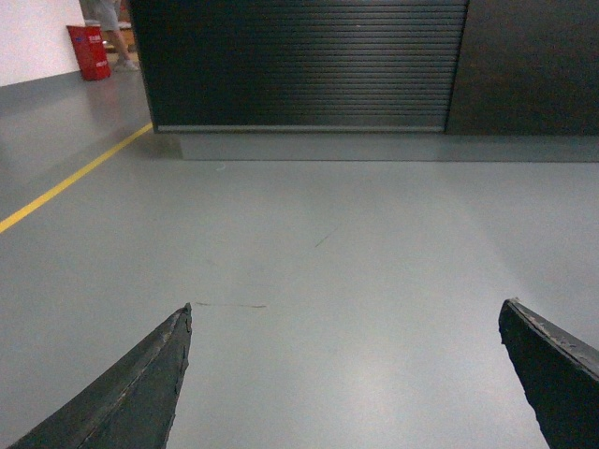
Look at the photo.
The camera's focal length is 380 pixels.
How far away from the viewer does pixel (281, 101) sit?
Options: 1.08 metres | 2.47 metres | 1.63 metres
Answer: 1.63 metres
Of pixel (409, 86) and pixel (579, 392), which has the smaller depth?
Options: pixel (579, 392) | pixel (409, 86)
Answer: pixel (579, 392)
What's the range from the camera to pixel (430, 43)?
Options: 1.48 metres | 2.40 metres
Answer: 1.48 metres
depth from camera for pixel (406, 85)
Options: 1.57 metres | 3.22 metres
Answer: 1.57 metres
